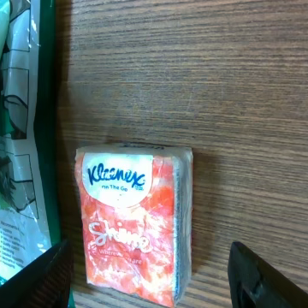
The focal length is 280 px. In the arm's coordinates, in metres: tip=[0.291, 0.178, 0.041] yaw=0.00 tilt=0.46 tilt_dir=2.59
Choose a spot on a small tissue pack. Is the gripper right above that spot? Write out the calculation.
Small tissue pack: pixel (133, 220)
Going straight down, the gripper lands at: (174, 224)
Offset right in the image ~ -0.019 m
Offset up in the image ~ -0.002 m
Image right, in the arm's axes = (cos(yaw), sin(yaw)) = (cos(0.00), sin(0.00)) = (1.000, 0.000)
Image up, in the arm's axes = (-sin(yaw), cos(yaw)) = (0.000, 1.000)
Move = offset right * image right + offset up * image up = -0.019 * (1.000, 0.000) + (-0.002) * (0.000, 1.000) = (-0.019, -0.002) m
Target = tip + move = (0.291, 0.178) + (-0.019, -0.002) = (0.272, 0.176) m
Length of the move = sqrt((-0.019)**2 + (-0.002)**2) = 0.019 m
Lined up (within 0.02 m)? 0.019 < 0.02, so yes
